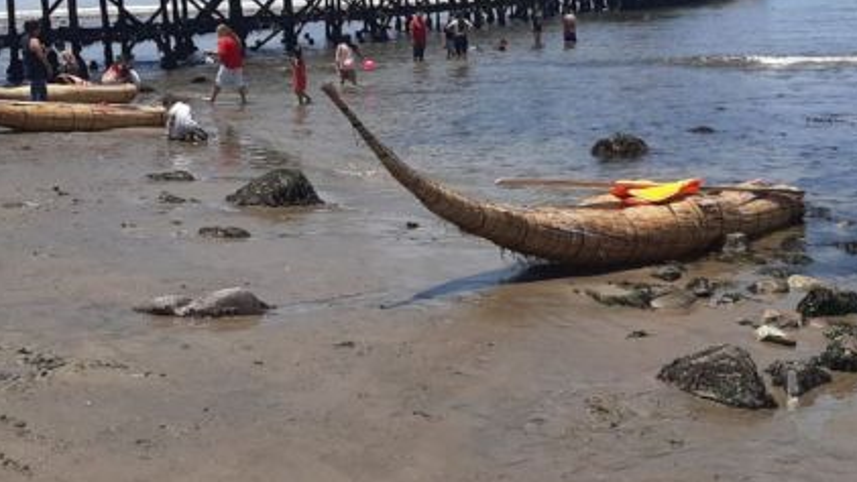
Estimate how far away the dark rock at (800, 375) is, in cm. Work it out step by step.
Edge pixels: (767, 380), (831, 375)
Physical size ≈ 36.0 cm
Size in the image = sqrt((831 - 767)^2 + (380 - 375)^2) = 64 px
Focal length ≈ 1090 px
Depth = focal length * physical size / size in the image = 1090 * 36.0 / 64 = 613.1 cm
